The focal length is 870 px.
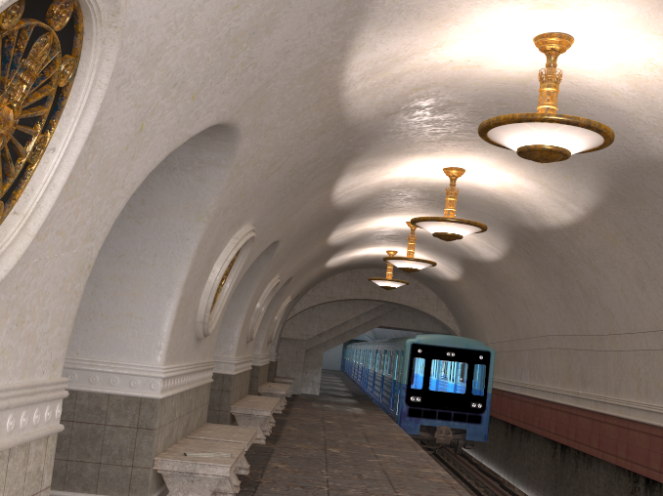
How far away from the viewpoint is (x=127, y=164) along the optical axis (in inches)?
163

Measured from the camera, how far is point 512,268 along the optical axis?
15.9 m

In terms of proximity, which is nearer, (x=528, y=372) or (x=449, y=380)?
(x=528, y=372)

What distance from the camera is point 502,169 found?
35.7 feet

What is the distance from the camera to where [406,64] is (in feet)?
22.3

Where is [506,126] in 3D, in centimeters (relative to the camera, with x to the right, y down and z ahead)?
(126, -88, 625)

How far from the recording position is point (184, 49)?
3908 millimetres

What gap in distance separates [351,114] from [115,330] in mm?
2717

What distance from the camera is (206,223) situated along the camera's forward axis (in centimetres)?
672

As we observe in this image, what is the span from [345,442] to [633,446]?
15.4ft

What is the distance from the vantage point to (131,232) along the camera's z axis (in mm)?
6782

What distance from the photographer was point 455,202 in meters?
11.3

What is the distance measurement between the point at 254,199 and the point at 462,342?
528 inches

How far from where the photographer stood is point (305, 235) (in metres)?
13.4

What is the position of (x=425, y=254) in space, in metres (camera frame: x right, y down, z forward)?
(2.21, 0.15, 20.21)

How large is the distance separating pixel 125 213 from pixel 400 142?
3.84m

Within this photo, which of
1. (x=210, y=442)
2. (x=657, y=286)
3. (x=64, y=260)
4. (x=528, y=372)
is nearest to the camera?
(x=64, y=260)

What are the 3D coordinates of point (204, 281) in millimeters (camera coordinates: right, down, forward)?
(-1144, 307, 7896)

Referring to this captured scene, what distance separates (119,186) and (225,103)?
1040 millimetres

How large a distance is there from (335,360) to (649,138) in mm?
56003

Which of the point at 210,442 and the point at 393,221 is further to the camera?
the point at 393,221

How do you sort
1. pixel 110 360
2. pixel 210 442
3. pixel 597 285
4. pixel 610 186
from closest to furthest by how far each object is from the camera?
pixel 110 360 < pixel 210 442 < pixel 610 186 < pixel 597 285

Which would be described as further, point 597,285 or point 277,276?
point 277,276
